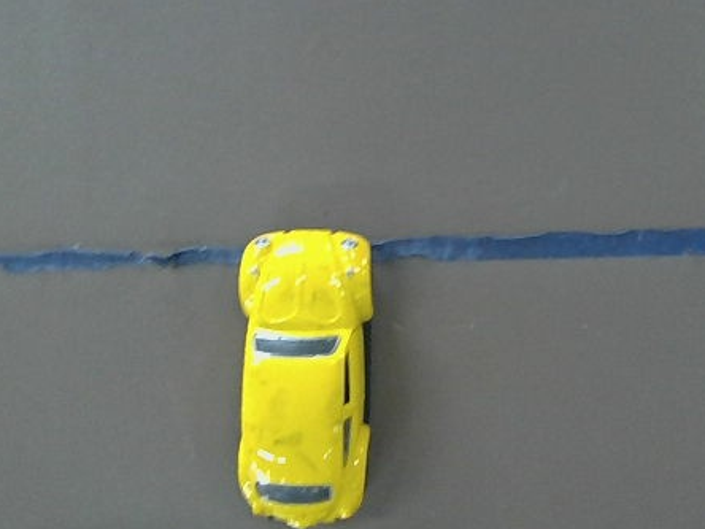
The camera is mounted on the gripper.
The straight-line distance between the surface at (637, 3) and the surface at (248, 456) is 21.6 cm.
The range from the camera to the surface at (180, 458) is 29.6 cm.
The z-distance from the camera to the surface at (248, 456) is 26.4 cm.
